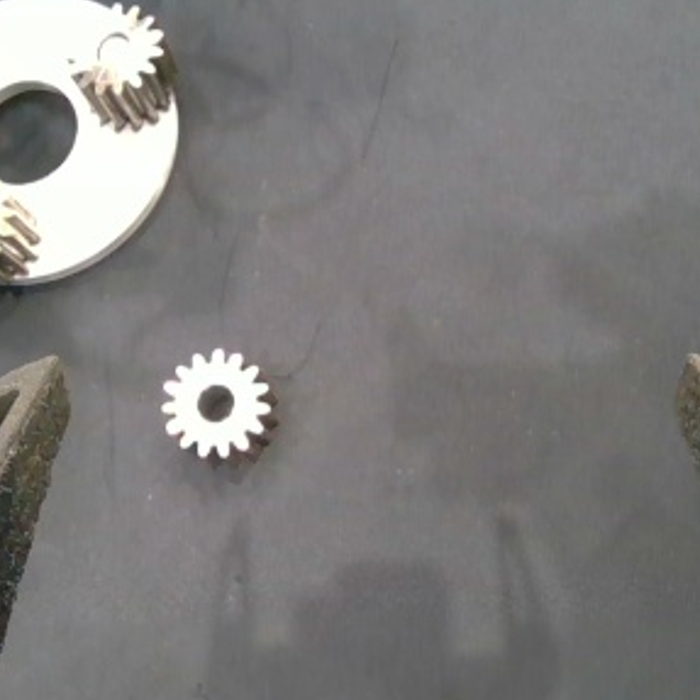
Q: How wide is the silver toothed larger gear near (220, 403) where the fingers would close on it in centimetres? Answer in JSON.
A: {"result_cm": 4.0}
